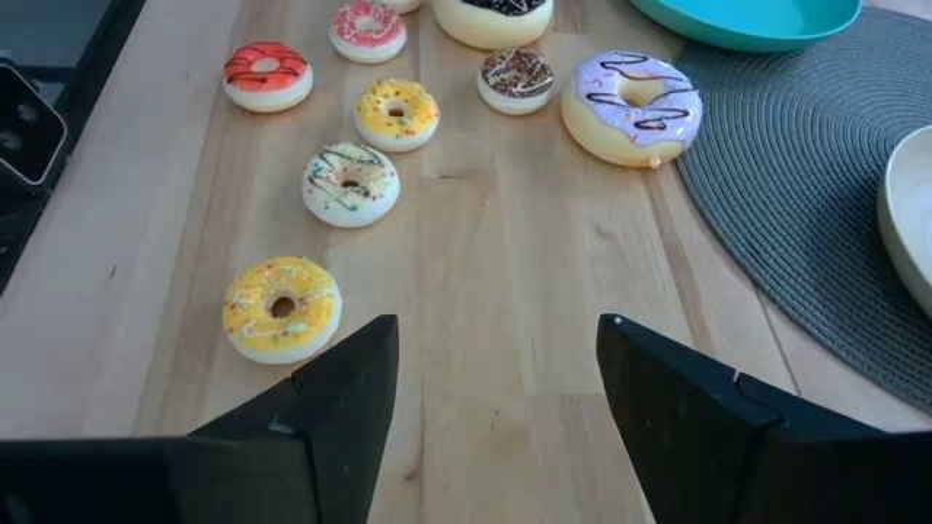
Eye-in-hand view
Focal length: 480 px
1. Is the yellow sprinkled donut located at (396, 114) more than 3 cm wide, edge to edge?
yes
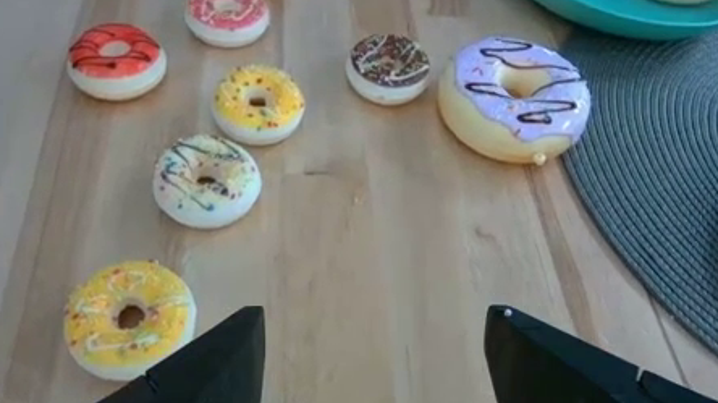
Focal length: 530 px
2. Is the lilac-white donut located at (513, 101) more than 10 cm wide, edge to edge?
no
